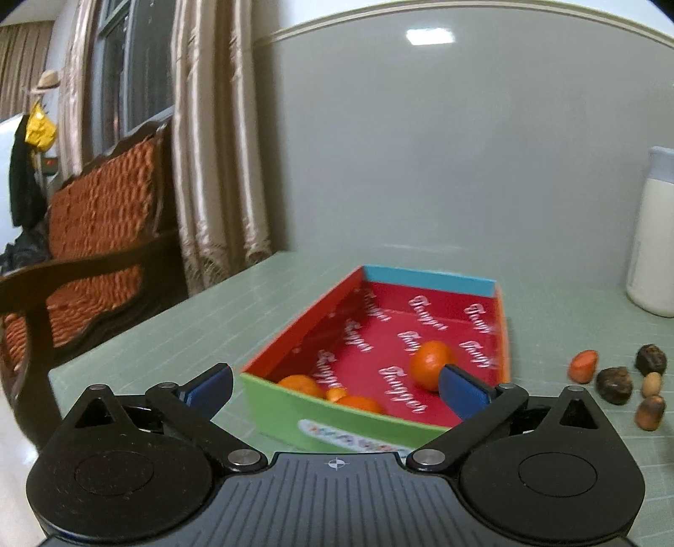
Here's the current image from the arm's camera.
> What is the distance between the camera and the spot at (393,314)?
38.9 cm from the camera.
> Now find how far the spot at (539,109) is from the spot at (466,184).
Approximately 21.4 cm.
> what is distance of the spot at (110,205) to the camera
That's 83.9 cm.
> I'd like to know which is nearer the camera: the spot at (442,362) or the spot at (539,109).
The spot at (442,362), I think.
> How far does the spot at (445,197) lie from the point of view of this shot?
The camera is 55.6 cm from the spot at (445,197).
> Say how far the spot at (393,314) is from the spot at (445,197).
The distance is about 29.8 cm.
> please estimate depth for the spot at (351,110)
It's about 57.8 cm away.
